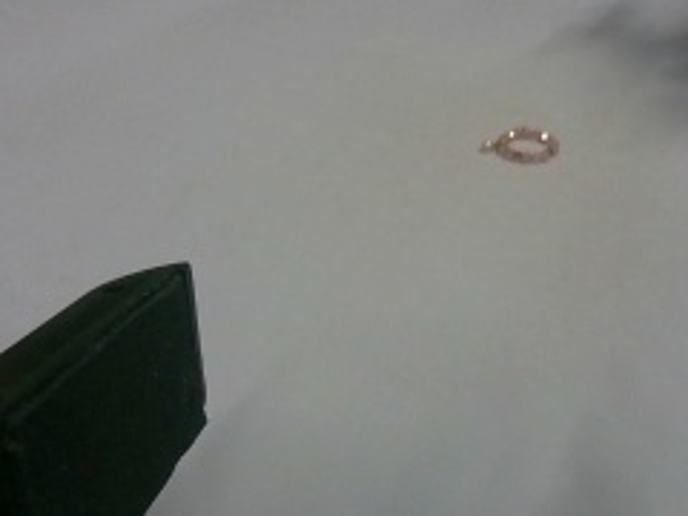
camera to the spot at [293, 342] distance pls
Estimated at 20.0 cm.
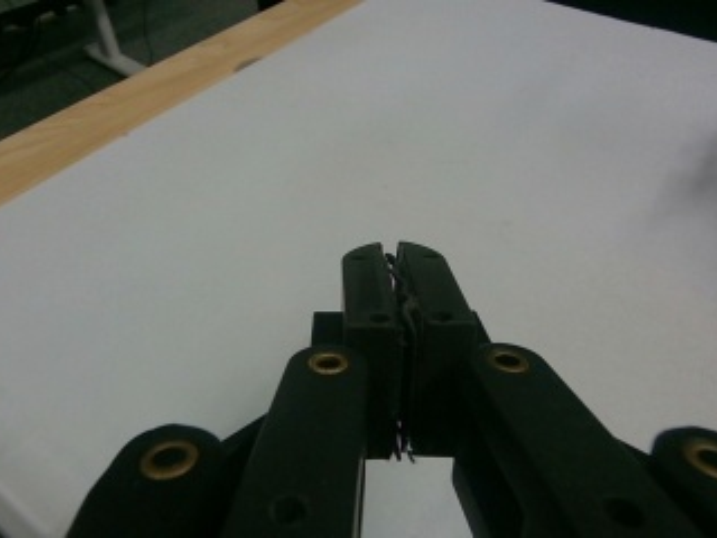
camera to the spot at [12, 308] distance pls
Estimated at 23.2 cm.
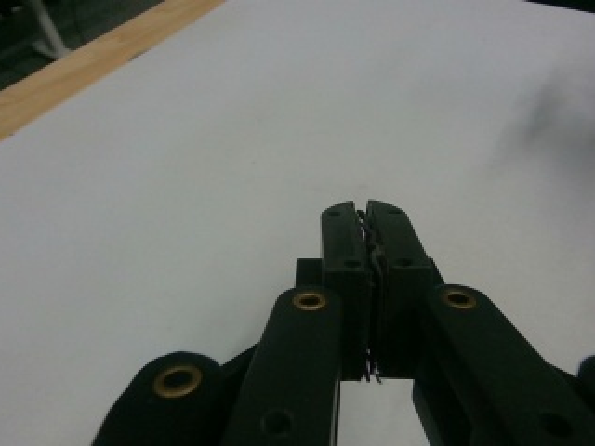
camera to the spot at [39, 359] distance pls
Estimated at 19.7 cm.
